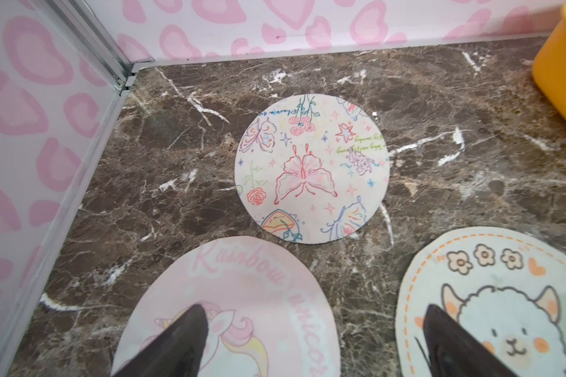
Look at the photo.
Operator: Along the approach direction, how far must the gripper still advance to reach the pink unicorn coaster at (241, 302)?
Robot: 2.8 inches
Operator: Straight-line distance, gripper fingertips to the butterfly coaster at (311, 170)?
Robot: 6.6 inches
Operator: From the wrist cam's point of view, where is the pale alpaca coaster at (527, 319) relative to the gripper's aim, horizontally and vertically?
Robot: 6.6 inches to the right, 3.3 inches down
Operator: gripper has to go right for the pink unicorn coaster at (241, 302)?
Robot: no
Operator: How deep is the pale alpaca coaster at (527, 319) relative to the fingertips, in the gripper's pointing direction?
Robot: 2.2 inches
